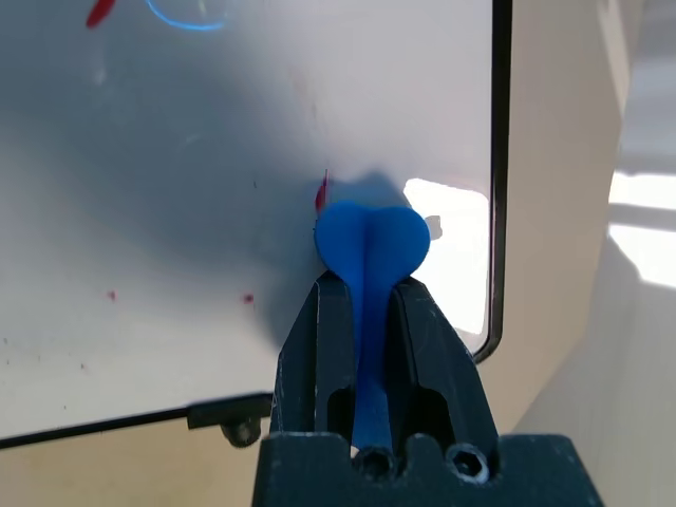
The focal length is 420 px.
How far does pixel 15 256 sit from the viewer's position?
0.105 m

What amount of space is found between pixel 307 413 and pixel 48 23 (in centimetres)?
9.8

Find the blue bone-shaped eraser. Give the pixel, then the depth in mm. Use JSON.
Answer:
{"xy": [373, 248], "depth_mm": 105}

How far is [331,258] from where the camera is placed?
0.347 ft

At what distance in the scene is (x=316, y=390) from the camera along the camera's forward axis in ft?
0.245

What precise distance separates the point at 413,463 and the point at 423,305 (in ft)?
0.139

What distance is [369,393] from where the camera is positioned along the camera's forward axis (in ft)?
0.356

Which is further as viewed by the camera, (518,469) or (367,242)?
(367,242)

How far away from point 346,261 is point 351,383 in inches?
1.43

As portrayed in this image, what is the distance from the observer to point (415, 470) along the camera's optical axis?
0.189 feet

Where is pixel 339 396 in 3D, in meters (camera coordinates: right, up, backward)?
(0.001, -0.026, -0.076)

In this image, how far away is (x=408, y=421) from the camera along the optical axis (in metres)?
0.083

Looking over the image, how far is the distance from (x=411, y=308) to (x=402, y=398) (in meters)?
0.020

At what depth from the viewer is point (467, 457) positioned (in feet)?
0.206

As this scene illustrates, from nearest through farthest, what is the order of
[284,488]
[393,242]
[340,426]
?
[284,488] → [340,426] → [393,242]

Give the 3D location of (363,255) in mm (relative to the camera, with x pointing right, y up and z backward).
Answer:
(8, -1, -106)

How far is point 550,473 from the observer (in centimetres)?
6.0

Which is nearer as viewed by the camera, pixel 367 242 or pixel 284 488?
pixel 284 488
